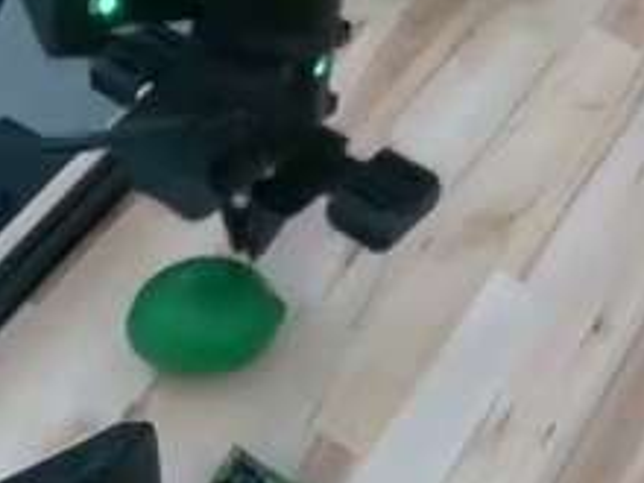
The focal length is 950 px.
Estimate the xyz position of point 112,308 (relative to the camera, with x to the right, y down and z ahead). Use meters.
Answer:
(-0.125, 0.042, 0.592)

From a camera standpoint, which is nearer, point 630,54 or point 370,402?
point 370,402

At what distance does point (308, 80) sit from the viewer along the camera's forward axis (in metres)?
0.429

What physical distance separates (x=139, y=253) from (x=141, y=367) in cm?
7.8

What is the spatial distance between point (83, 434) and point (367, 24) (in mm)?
349

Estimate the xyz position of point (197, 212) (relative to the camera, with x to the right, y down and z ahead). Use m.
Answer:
(-0.053, -0.012, 0.425)

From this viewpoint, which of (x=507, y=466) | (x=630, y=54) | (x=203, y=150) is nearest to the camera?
(x=203, y=150)

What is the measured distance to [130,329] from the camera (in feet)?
1.816

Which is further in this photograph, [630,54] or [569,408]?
[630,54]

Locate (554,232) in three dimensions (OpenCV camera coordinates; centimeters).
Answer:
(15.2, -0.6, 60.6)

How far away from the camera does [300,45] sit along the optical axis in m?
0.413

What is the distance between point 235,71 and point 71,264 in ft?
0.792

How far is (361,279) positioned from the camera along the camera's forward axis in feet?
1.950

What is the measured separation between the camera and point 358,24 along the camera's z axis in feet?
2.295

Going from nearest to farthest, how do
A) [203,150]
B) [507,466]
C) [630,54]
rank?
1. [203,150]
2. [507,466]
3. [630,54]

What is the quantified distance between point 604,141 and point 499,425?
22.2cm

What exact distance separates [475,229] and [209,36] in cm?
25.9

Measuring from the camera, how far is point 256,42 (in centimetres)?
40.7

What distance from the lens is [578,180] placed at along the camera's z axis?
626 mm

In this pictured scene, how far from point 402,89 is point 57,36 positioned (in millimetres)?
338

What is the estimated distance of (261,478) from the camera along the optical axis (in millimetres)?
501

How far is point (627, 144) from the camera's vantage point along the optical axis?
639mm
